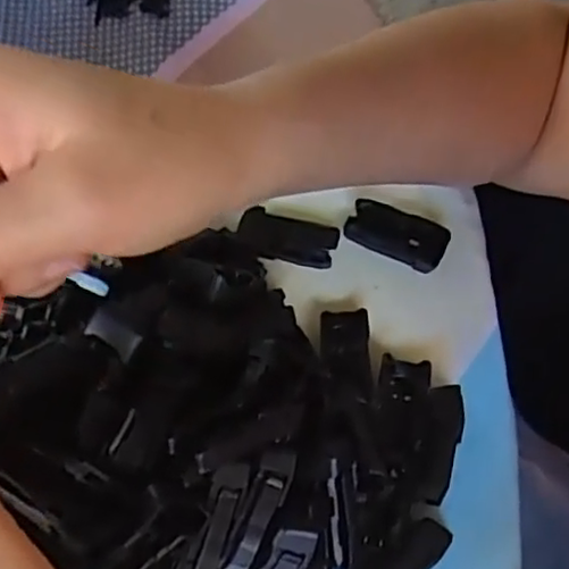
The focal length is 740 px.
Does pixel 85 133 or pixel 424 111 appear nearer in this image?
pixel 85 133

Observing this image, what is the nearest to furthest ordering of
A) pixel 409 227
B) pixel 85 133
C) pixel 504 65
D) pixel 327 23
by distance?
1. pixel 85 133
2. pixel 504 65
3. pixel 409 227
4. pixel 327 23

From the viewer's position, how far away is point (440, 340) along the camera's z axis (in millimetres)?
318

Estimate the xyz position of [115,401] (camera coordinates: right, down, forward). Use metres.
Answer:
(-0.055, 0.039, 0.250)

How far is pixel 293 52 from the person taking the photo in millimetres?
416

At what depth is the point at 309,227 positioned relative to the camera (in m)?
0.337

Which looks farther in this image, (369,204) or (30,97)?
(369,204)

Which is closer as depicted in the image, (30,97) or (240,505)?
(30,97)

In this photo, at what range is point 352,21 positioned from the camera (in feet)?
1.374

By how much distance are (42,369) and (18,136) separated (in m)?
0.087

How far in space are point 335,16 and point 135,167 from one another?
0.269 meters

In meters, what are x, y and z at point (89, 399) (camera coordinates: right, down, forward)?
(-0.062, 0.038, 0.248)

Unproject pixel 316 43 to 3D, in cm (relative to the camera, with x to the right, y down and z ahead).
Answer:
(1.9, -13.4, 41.6)

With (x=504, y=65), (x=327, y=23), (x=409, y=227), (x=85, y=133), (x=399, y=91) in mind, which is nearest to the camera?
(x=85, y=133)

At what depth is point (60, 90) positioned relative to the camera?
0.620 ft

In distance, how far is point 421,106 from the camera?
276 millimetres

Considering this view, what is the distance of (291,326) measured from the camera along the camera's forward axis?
313mm

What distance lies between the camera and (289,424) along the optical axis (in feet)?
0.810

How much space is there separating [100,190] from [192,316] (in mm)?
95

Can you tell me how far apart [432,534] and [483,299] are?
0.353ft

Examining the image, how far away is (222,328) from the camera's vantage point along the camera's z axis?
277 mm

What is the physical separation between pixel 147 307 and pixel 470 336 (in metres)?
0.141

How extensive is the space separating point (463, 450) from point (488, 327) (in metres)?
0.056
